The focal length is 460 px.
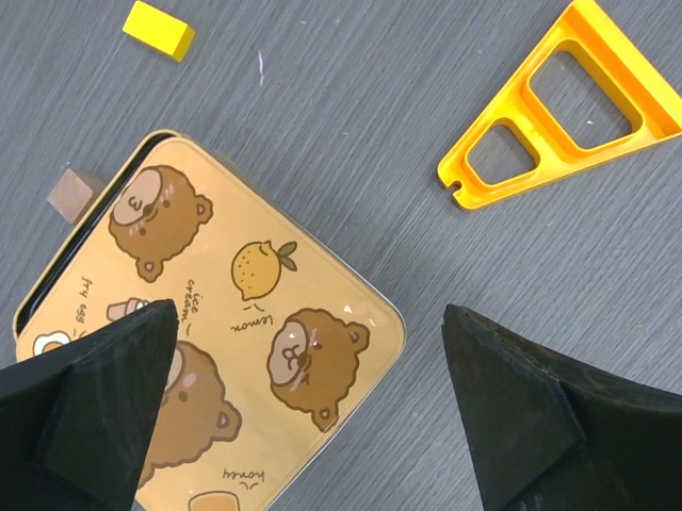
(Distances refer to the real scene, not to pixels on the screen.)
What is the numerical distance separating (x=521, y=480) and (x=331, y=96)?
269 mm

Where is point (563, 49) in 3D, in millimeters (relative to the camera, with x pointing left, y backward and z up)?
(-131, -279, 122)

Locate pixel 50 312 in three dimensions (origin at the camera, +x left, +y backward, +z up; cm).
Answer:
(17.8, -27.1, -3.5)

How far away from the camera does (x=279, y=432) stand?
0.813ft

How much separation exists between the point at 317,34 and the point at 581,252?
0.221 m

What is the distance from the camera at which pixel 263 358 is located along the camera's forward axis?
0.252 meters

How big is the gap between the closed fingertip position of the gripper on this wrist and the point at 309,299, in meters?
0.100

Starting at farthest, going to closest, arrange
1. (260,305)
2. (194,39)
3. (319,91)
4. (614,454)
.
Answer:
(194,39) > (319,91) > (260,305) > (614,454)

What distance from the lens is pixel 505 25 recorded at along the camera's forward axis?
0.948ft

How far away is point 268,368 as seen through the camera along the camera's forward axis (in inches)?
9.89

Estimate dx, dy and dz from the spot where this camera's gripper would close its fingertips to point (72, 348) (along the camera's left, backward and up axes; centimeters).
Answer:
(5.0, 4.8, -0.2)

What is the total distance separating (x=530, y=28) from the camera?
28.6cm

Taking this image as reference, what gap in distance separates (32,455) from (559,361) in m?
0.100

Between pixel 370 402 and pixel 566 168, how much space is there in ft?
0.607

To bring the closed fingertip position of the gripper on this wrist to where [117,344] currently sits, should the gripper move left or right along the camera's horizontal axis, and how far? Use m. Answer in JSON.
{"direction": "left", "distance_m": 0.041}

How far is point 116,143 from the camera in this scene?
34.8 cm

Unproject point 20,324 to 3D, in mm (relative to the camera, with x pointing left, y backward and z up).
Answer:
(214, -293, -46)

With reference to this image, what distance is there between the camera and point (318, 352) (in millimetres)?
247

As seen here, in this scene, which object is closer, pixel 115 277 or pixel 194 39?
pixel 115 277

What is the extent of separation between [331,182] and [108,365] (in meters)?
0.229

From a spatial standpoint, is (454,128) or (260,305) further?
(454,128)

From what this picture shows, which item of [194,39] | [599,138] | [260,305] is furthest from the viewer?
[194,39]

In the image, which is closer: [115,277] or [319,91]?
[115,277]

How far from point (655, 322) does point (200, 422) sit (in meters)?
0.264

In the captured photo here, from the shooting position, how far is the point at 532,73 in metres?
0.271

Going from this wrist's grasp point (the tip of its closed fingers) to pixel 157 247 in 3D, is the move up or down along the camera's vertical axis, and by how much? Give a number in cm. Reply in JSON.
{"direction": "up", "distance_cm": 2.3}

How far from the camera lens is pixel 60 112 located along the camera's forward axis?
36.0 cm
